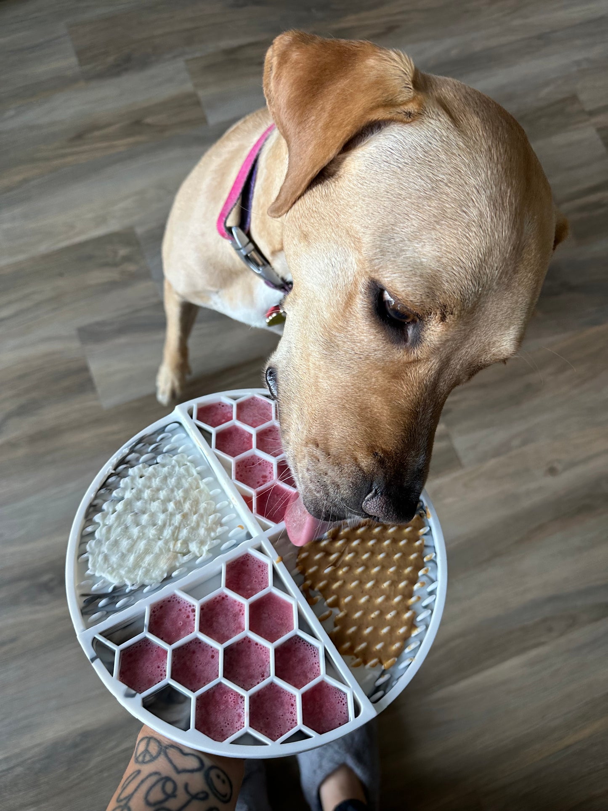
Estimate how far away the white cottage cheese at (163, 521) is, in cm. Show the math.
Edge pixels: (88, 571), (210, 495)
Physical size ≈ 8.3 cm
Size in pixels = √((210 − 88)² + (571 − 495)²) = 144 px
Focal length ≈ 660 px
Distance from the camera = focal length × physical size / size in pixels = 660 × 8.3 / 144 = 38.0 cm
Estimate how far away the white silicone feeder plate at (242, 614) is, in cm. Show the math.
Edge pixels: (65, 573), (446, 573)
Physical size ≈ 21.2 cm
Size in pixels = 446 − 65 = 381 px
Distance from the camera = focal length × physical size / size in pixels = 660 × 21.2 / 381 = 36.7 cm
